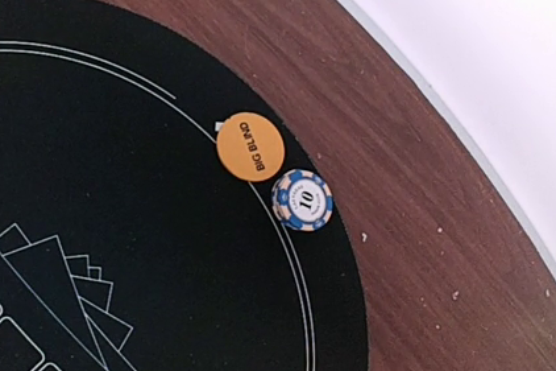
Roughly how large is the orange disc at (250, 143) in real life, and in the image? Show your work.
Physical size ~ 4.8 cm
Edges: (250, 112), (250, 181)
Size in the image = 181 - 112 = 69 px
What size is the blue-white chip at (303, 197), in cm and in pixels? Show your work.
Physical size ~ 3.9 cm
Edges: (303, 170), (303, 230)
Size in the image = 230 - 170 = 60 px
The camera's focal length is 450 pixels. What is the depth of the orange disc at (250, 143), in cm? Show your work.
Distance from the camera = focal length * physical size / size in the image = 450 * 4.8 / 69 = 31.3 cm
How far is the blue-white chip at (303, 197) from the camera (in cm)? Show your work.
Distance from the camera = focal length * physical size / size in the image = 450 * 3.9 / 60 = 29.2 cm
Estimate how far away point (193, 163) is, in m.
0.287
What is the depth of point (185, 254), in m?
0.271
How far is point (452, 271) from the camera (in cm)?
34.9
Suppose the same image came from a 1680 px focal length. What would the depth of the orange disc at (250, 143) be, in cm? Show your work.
Distance from the camera = focal length * physical size / size in the image = 1680 * 4.8 / 69 = 116.9 cm
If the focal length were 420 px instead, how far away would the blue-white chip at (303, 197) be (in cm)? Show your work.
Distance from the camera = focal length * physical size / size in the image = 420 * 3.9 / 60 = 27.3 cm
